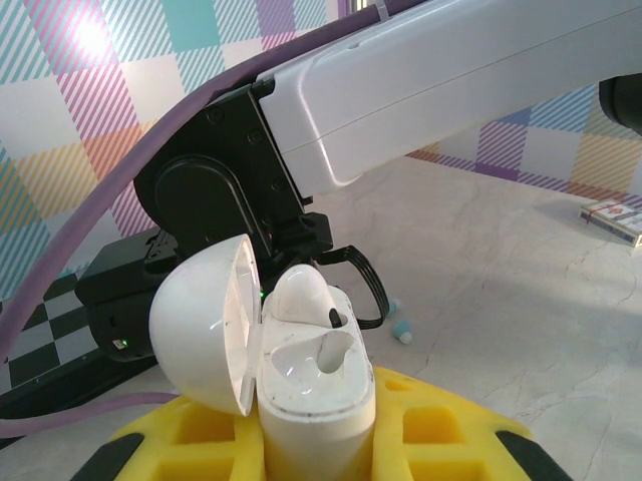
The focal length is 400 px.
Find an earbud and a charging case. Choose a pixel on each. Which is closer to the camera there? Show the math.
Earbud: pixel (302, 300), depth ≈ 8.3 cm
Charging case: pixel (226, 350), depth ≈ 5.8 cm
Depths: 5.8 < 8.3
Closer to the camera: charging case
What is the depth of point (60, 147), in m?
0.540
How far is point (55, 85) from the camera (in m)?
0.515
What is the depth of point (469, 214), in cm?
61.2
